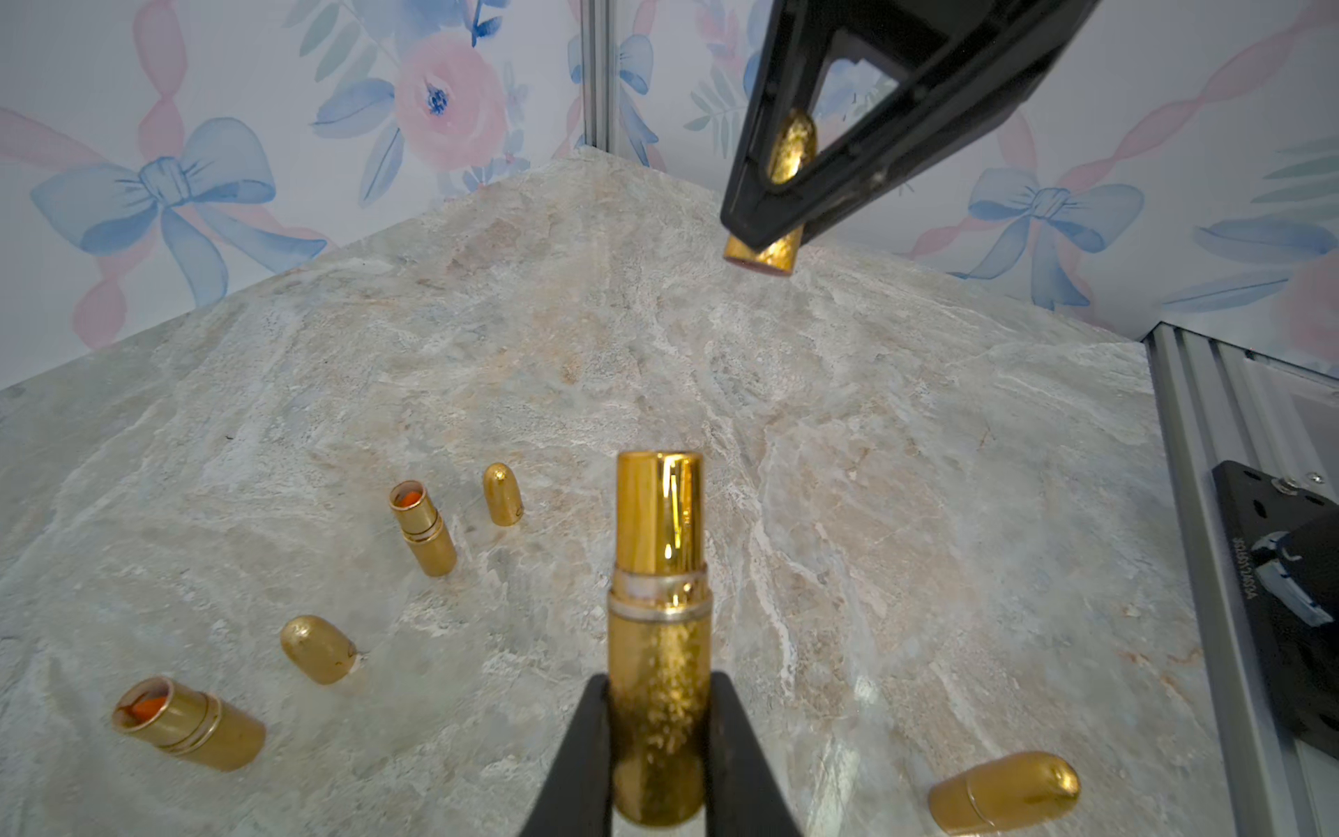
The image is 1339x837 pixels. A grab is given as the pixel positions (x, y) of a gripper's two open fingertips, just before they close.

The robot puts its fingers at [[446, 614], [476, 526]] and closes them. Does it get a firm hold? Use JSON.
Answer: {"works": false, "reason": "slips"}

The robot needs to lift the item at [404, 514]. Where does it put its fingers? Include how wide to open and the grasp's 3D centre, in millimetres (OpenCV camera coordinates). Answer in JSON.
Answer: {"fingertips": [[386, 555], [462, 513]], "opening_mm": 39, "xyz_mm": [-119, 52, 240]}

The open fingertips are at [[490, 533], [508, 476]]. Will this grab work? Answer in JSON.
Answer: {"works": true}

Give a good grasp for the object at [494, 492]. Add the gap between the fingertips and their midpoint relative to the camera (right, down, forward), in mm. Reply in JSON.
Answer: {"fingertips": [[461, 497], [550, 509]], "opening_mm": 53, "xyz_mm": [-91, 44, 278]}

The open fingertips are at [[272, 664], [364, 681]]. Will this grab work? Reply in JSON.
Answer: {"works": false, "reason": "blocked"}

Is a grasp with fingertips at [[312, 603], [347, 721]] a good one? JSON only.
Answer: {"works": true}

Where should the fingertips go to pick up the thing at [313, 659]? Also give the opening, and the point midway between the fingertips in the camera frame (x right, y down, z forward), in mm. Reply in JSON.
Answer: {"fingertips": [[291, 670], [363, 640]], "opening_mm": 30, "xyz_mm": [-154, 100, 218]}

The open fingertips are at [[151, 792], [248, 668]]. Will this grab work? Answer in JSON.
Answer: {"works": true}

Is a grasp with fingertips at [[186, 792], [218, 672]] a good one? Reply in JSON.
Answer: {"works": true}

